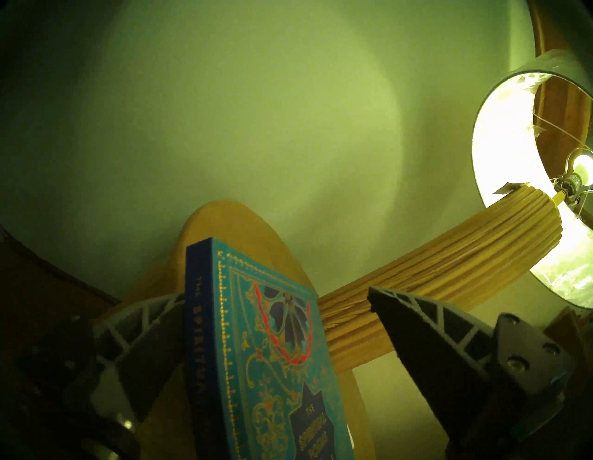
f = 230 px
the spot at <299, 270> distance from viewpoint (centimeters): 51.0
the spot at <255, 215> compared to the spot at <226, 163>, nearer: spot at <255, 215>
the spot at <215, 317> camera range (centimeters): 8.1
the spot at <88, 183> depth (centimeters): 41.4
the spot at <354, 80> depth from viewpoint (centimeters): 42.1
